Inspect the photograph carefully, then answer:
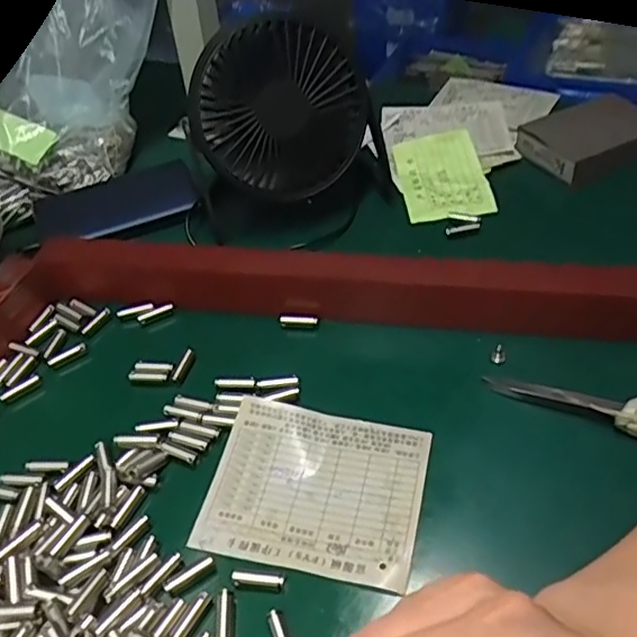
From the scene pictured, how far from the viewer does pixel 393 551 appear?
0.298 metres

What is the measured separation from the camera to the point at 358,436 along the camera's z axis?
1.139ft

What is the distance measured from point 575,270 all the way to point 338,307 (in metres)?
0.146

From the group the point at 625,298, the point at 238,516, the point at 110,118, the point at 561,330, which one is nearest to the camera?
the point at 238,516

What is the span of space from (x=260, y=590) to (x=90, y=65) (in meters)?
0.459

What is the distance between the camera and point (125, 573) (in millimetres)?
301

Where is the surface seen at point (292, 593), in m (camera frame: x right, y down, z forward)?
(-0.012, 0.127, 0.291)

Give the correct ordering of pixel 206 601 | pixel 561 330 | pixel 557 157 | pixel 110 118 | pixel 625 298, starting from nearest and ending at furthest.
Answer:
pixel 206 601 < pixel 625 298 < pixel 561 330 < pixel 557 157 < pixel 110 118

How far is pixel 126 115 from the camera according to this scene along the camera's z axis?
0.572 m

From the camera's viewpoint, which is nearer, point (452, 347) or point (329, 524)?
point (329, 524)

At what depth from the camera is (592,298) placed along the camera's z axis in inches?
14.16

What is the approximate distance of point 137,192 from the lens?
596 mm

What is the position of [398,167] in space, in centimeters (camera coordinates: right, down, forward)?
(6.6, -12.4, 52.0)

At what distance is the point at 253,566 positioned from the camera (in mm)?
301

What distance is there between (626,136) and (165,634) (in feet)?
1.540

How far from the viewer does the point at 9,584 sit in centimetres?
29.4

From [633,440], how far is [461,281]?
125 millimetres

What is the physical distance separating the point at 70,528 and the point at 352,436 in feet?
0.496

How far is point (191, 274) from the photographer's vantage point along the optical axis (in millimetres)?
414

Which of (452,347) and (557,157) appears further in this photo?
(557,157)

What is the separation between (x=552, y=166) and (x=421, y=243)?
0.428ft

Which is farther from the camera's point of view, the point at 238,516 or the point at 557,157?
the point at 557,157

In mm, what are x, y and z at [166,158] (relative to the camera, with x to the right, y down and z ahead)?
(-137, -144, 572)
